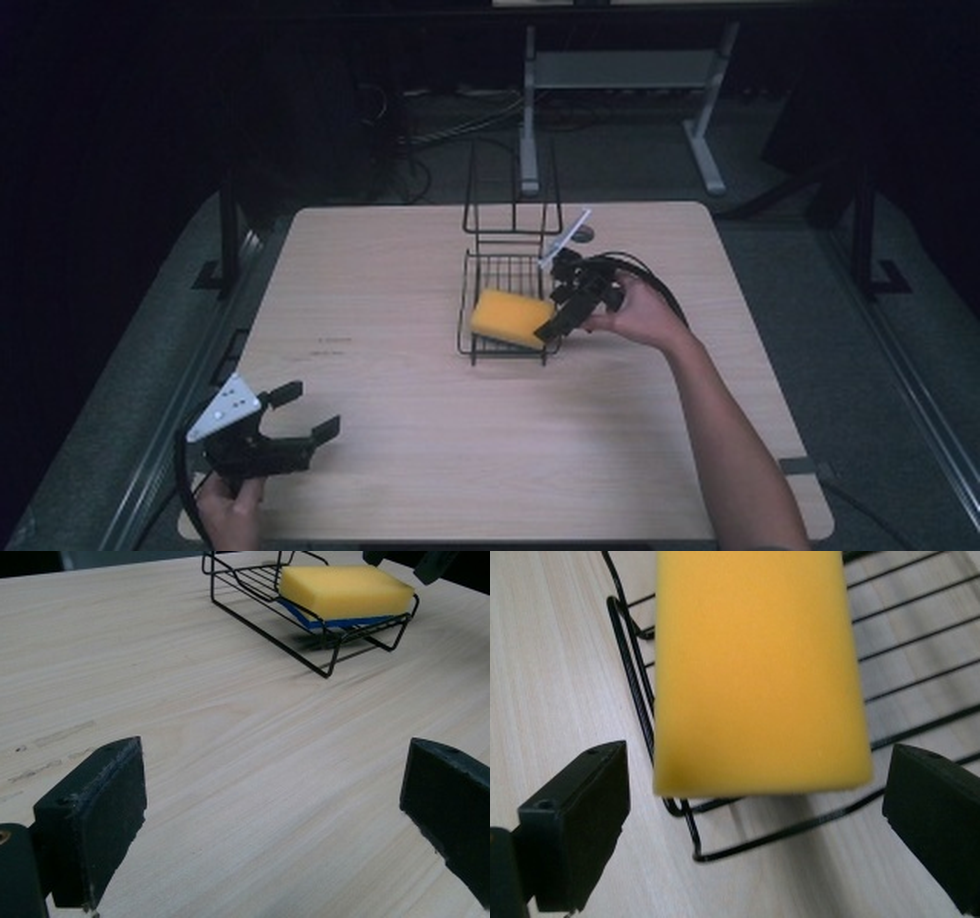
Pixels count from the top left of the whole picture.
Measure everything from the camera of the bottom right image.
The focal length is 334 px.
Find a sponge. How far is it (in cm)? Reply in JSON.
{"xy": [760, 672], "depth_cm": 11.3}
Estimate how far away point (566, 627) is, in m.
0.211
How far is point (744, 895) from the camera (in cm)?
16.3
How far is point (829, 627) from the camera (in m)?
0.114
